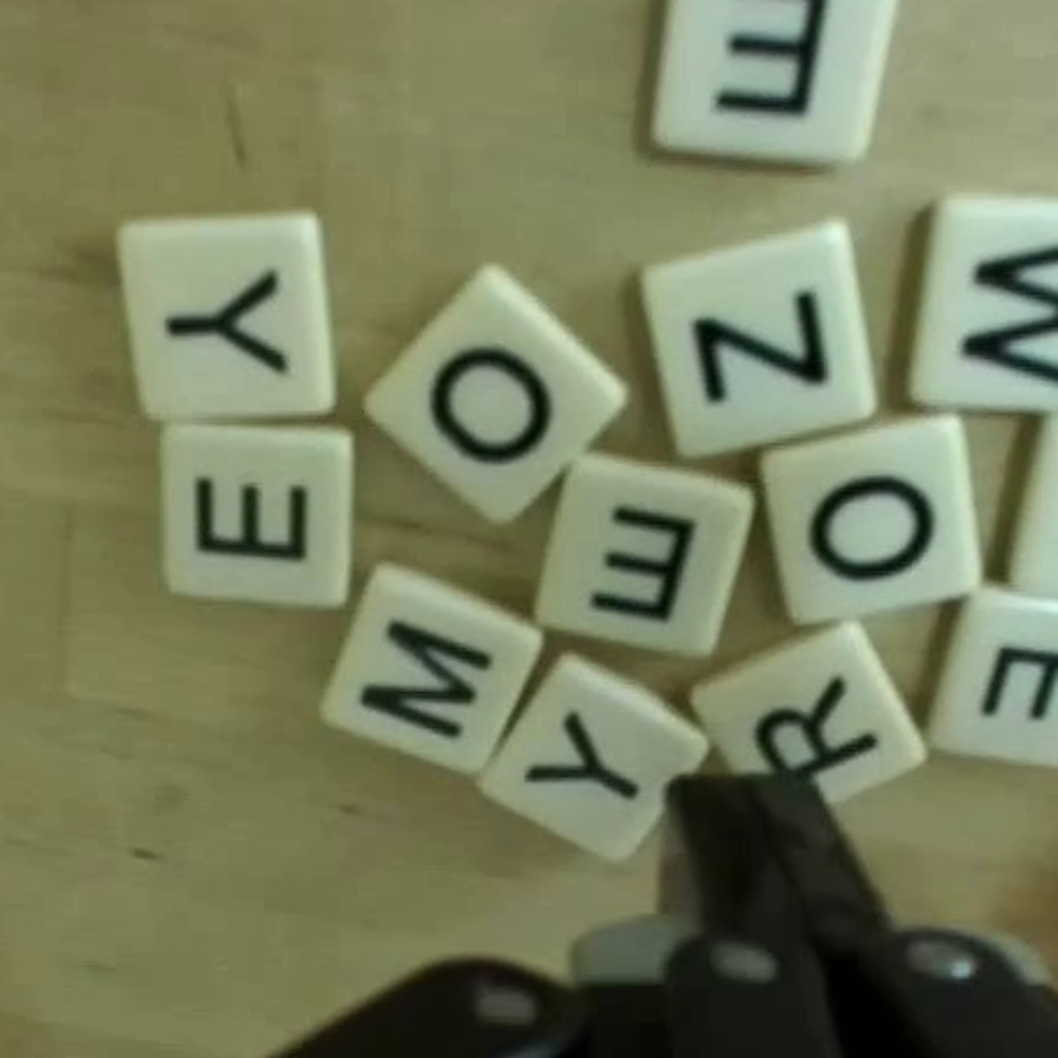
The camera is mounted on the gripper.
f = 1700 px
Question: For my lab report, what is the width of the tile at [490, 400]? Report lengths in cm.
Answer: ~1.9 cm

Question: Depth to the tile at [490, 400], please. Report lengths in cm.
Answer: ~16.2 cm

